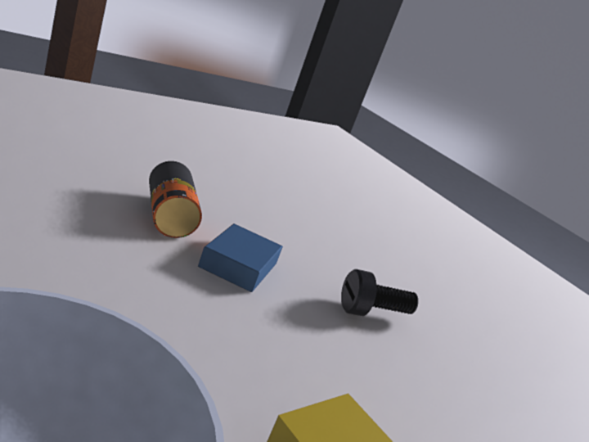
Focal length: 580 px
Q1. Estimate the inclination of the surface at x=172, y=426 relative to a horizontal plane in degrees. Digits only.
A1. 44

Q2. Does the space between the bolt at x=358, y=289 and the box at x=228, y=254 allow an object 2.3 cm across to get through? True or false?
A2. true

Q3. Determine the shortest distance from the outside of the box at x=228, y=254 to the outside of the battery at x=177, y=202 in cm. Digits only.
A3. 1.7

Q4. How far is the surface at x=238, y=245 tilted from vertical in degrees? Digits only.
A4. 90

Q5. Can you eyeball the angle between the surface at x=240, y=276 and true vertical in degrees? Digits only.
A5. 0

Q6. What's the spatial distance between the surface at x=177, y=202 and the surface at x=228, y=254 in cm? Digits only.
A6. 5.2

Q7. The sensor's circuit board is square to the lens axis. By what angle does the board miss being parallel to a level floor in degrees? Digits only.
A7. 68

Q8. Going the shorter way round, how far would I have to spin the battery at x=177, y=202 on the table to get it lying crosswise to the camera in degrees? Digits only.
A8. 74

